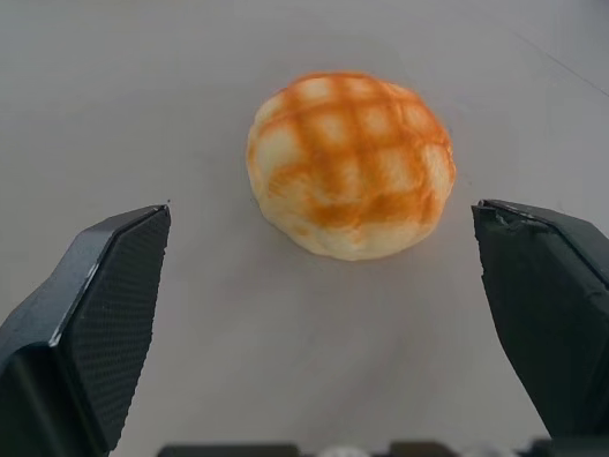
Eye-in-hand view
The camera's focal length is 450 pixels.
Question: How wide is the snack at x=351, y=163, for grasping purposes (centimetres)? Format: JSON
Answer: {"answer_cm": 8.7}

Question: depth from camera for the snack at x=351, y=163
In centimetres, please. Format: JSON
Answer: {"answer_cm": 16.9}

